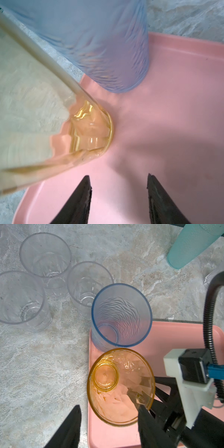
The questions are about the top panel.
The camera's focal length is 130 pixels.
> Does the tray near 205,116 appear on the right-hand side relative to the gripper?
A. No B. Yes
B. Yes
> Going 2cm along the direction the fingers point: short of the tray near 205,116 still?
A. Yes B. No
A. Yes
